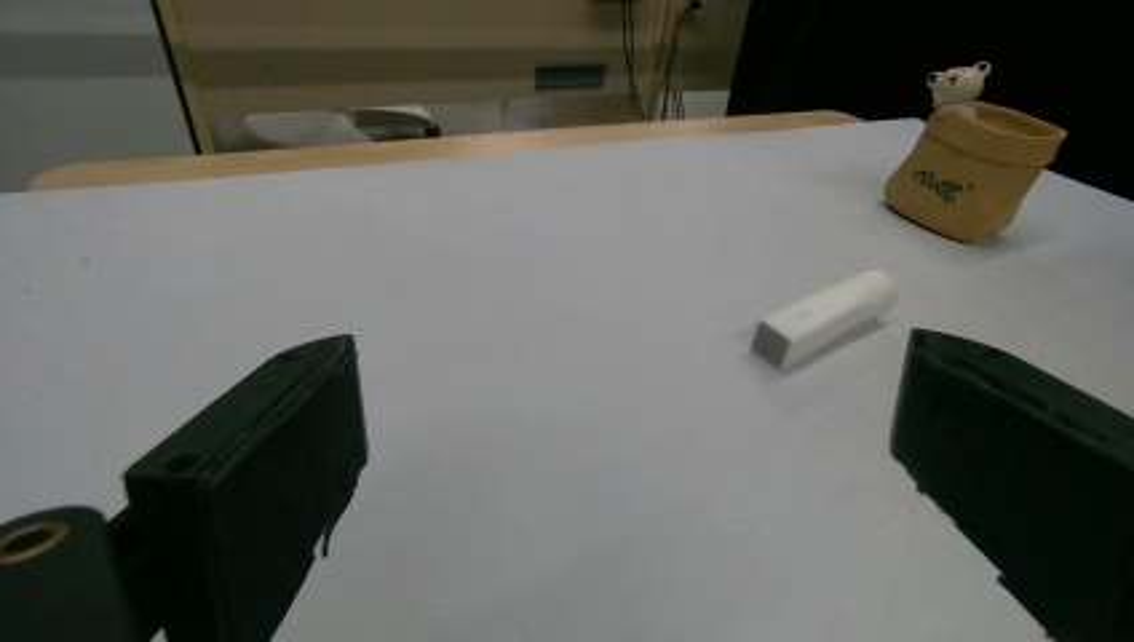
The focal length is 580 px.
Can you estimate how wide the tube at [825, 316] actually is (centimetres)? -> About 2.6 cm
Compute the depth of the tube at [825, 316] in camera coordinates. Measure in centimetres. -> About 27.2 cm
